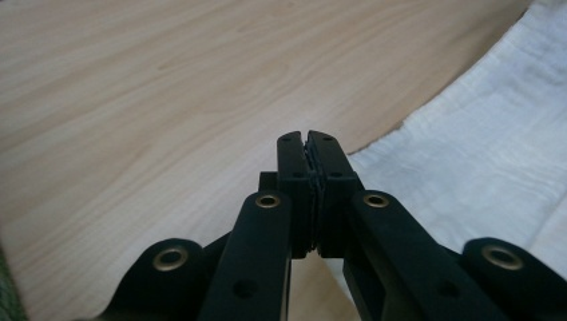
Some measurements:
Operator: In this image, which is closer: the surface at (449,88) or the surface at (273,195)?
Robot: surface at (273,195)
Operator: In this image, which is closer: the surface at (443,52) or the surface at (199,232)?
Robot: surface at (199,232)
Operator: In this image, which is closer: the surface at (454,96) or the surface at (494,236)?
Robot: surface at (494,236)
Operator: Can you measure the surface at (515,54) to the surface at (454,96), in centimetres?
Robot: 7.4
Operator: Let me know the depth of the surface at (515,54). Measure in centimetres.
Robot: 23.5
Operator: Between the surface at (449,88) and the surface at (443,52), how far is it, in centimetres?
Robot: 4.3
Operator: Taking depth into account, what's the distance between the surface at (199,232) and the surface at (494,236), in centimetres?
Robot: 16.7
